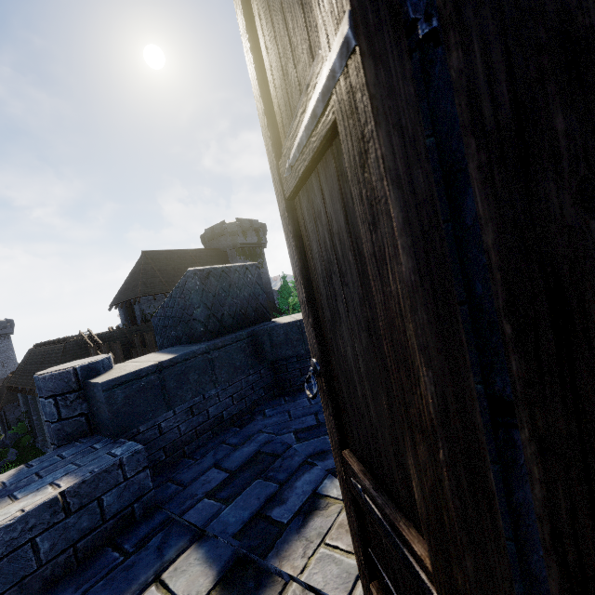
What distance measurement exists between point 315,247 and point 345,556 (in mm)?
1715

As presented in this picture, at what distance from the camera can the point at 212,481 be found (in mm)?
2615

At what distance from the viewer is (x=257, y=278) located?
485 centimetres

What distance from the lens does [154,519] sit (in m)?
2.29

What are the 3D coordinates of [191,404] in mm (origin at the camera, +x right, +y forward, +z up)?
(-1177, 3318, -1198)

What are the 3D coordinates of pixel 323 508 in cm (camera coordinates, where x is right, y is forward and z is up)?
(18, 205, -145)

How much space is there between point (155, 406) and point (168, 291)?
32.7 meters

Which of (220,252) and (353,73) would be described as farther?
(220,252)

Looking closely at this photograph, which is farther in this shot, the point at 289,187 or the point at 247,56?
the point at 247,56

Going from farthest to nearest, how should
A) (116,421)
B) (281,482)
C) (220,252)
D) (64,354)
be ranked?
(220,252)
(64,354)
(116,421)
(281,482)

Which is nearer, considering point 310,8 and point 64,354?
point 310,8

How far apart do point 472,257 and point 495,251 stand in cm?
16

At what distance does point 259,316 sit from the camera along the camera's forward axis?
475cm

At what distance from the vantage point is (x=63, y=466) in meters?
2.37

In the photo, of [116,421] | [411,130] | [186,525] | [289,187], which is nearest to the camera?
[411,130]

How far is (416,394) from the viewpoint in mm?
554

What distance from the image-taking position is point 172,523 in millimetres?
2219

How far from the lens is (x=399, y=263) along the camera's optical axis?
0.51 meters

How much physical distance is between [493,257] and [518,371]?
198mm

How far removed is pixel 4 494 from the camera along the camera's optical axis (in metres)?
2.13

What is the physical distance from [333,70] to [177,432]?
3.44 meters

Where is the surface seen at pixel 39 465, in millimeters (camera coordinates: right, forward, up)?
(-2160, 2490, -1405)

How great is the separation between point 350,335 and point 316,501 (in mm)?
1818
